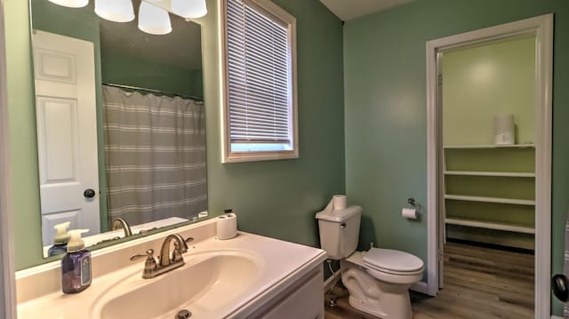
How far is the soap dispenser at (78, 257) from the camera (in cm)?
86.6
